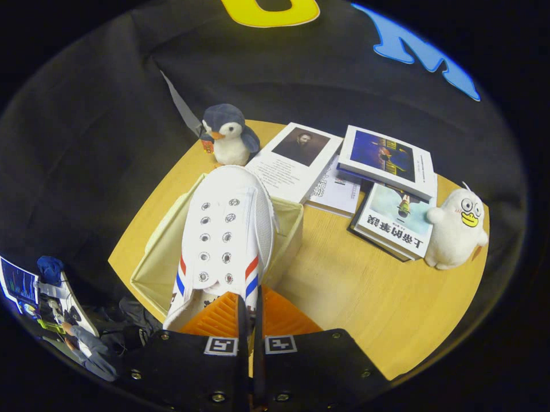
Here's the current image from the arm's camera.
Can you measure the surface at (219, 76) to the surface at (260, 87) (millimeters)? 208
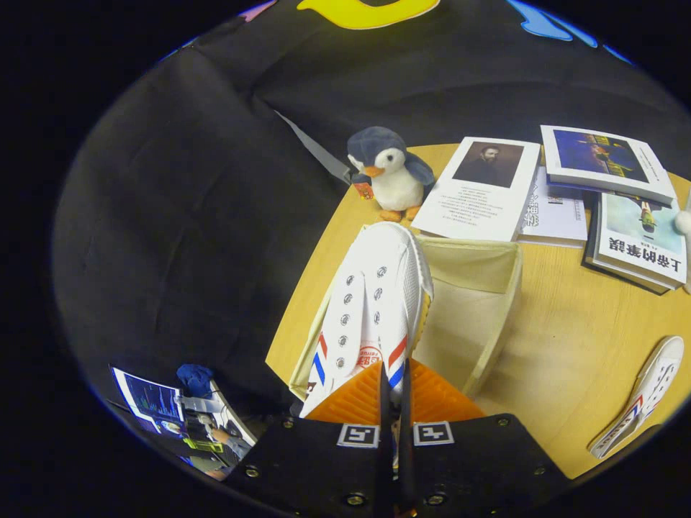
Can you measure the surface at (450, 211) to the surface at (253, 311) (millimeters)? 955
